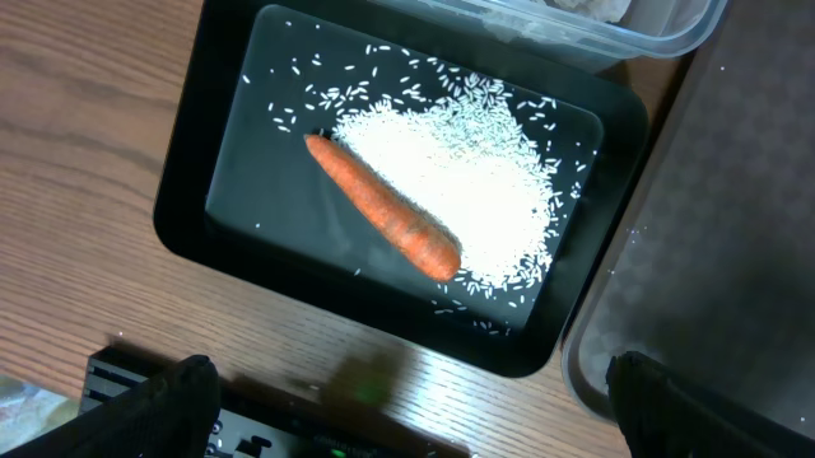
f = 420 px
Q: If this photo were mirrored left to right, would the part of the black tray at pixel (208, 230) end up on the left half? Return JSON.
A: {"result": "no"}
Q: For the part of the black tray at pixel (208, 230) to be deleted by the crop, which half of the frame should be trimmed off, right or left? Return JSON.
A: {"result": "left"}
